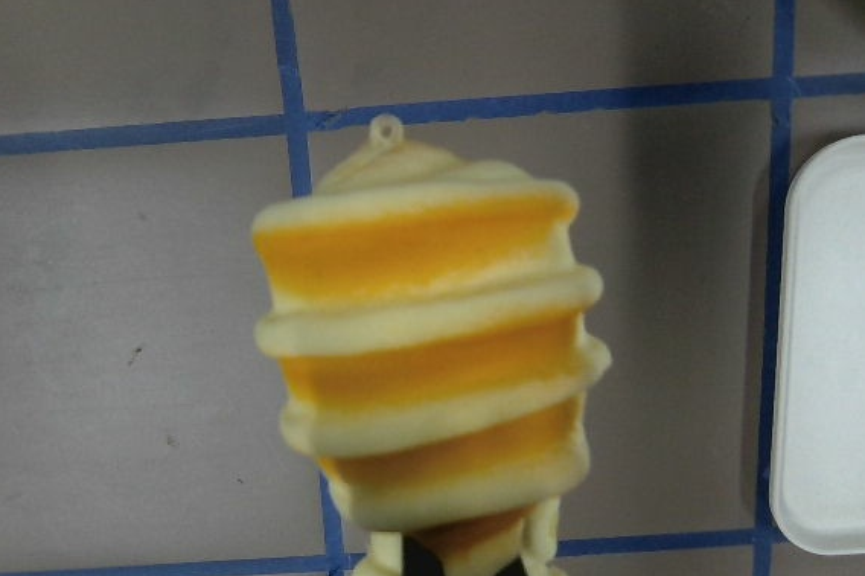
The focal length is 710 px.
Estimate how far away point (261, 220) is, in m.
0.12
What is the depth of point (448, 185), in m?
0.12
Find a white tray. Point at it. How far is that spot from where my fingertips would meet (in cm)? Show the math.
Where the fingertips would meet: pixel (454, 555), depth ≈ 16.0 cm
White tray: pixel (830, 395), depth ≈ 37.5 cm
Forward = object depth - fingertip depth = 37.5 - 16.0 = 21.5 cm
Right of the fingertips ≈ 21.6 cm
Down from the fingertips ≈ -0.7 cm
Total distance = √(forward² + right² + down²) = √(21.5² + 21.6² + (-0.7)²) = 30.5 cm
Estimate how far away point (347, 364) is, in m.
0.12
